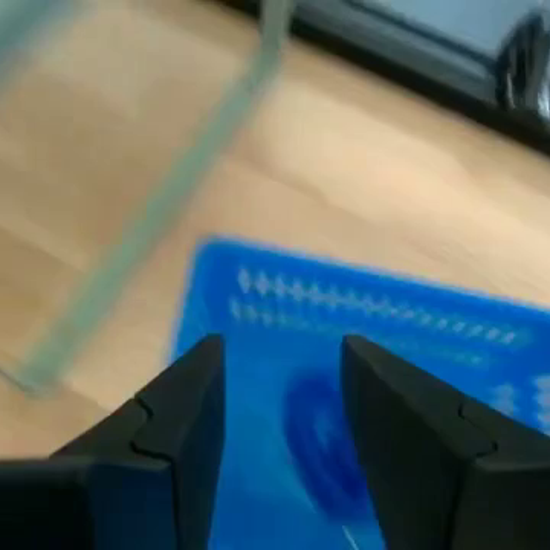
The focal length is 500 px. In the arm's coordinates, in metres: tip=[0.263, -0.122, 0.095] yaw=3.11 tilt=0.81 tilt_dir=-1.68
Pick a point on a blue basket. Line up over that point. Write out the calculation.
Blue basket: pixel (428, 333)
Where the gripper would land: (243, 430)
Error right in the picture ≈ 0.076 m
Error up in the picture ≈ 0.037 m
Picture right, in the arm's axes = (cos(yaw), sin(yaw)) = (cos(3.11), sin(3.11)) = (-1.000, 0.032)
Picture up, in the arm's axes = (-sin(yaw), cos(yaw)) = (-0.032, -1.000)
Move = error right × picture right + error up × picture up = 0.076 × (-1.000, 0.032) + 0.037 × (-0.032, -1.000) = (-0.077, -0.035) m
Goal = tip + move = (0.263, -0.122) + (-0.077, -0.035) = (0.186, -0.157) m
Length of the move = √((-0.077)² + (-0.035)²) = 0.085 m
Lined up before moving (within 0.02 m)? 0.085 ≥ 0.02, so no
